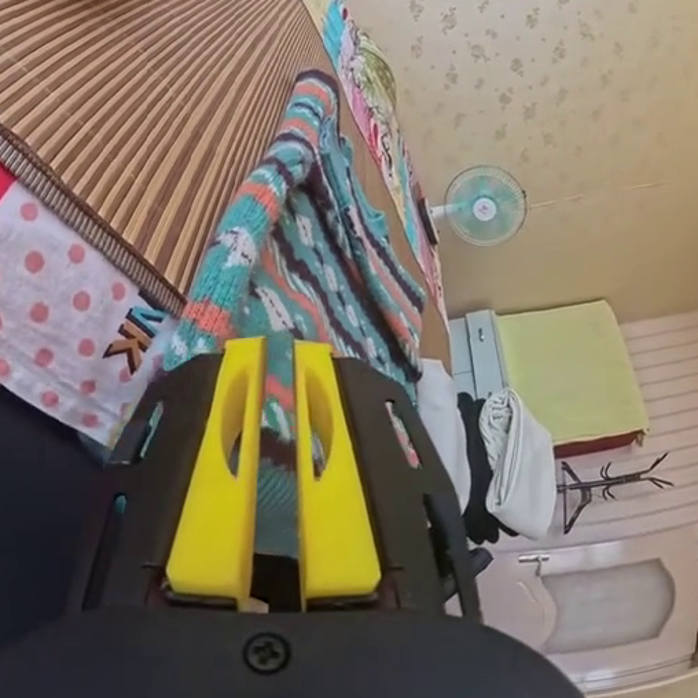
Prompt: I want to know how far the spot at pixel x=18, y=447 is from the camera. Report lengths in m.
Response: Its depth is about 0.161m.

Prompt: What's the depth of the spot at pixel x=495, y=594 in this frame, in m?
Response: Looks like 2.634m.

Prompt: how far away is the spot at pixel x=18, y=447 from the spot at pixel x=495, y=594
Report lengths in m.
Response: About 3.399m, straight-line.

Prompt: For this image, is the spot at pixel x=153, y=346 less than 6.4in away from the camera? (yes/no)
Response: No

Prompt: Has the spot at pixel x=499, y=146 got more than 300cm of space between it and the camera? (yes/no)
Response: No

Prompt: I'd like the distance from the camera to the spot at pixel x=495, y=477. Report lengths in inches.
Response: It's about 46.0in away.

